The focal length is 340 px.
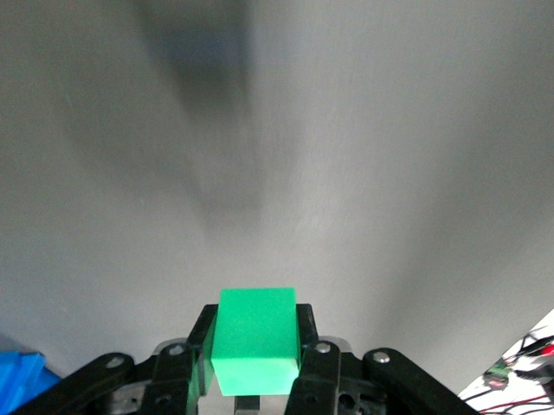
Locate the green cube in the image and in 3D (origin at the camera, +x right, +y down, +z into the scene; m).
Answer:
[255, 338], at (-0.010, 0.052, 0.136)

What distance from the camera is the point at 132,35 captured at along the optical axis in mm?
164

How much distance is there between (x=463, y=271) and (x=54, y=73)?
35.2cm

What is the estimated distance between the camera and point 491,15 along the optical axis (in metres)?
0.165

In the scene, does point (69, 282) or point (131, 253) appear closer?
point (131, 253)

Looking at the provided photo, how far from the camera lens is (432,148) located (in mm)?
219

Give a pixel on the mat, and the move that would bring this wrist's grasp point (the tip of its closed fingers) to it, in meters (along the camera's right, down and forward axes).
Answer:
(363,173), offset (0.068, -0.088, 0.067)

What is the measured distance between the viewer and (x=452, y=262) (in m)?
0.308

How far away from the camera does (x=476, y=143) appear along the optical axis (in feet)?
0.711

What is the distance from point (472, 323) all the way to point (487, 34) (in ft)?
1.120

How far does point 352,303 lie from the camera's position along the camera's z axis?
0.351 metres

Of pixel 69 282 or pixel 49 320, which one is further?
pixel 49 320

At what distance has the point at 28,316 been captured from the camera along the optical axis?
34.5 centimetres

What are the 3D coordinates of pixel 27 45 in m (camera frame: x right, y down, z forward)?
(-0.126, -0.083, 0.166)

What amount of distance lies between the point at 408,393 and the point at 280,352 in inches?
2.11

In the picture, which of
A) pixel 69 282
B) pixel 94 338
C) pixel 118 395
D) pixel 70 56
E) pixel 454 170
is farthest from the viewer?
pixel 94 338

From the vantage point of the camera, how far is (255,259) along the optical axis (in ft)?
0.962

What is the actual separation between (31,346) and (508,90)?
520 millimetres

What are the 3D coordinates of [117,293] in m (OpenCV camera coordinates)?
(-0.156, 0.079, 0.321)
